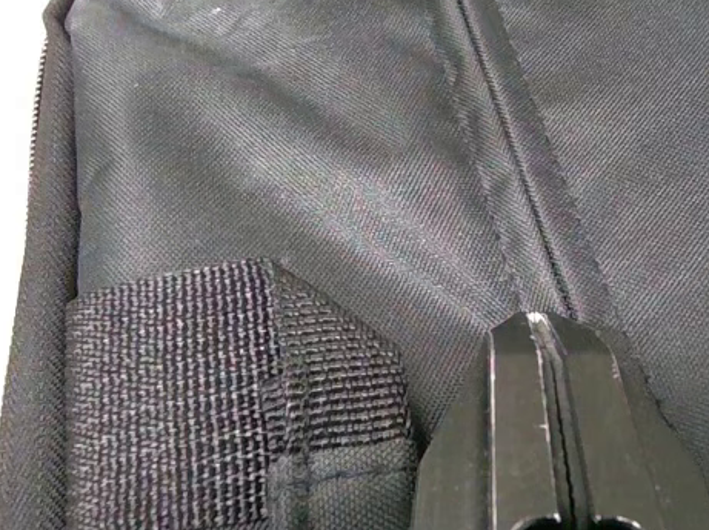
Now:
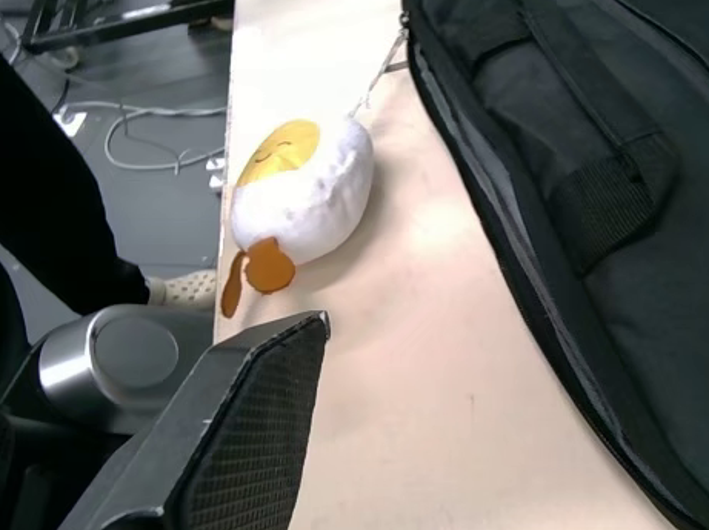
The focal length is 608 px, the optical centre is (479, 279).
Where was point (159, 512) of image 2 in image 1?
on the gripper
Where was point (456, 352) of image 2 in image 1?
out of view
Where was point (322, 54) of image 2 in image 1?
out of view
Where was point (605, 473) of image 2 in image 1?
out of view
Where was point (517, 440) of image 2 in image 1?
out of view
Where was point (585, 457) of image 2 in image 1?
out of view
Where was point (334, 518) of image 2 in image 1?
out of view
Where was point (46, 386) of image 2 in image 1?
out of view
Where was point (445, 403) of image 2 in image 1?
out of view
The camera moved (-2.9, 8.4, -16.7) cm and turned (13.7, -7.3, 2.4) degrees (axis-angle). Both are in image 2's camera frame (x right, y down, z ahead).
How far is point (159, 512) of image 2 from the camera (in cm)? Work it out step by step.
Same point in image 1: it moves with the camera, so can't triangulate
Estimated depth ≈ 5.5 cm
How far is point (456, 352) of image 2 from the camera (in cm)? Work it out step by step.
Same point in image 1: out of view, so can't triangulate
Estimated depth ≈ 23.9 cm
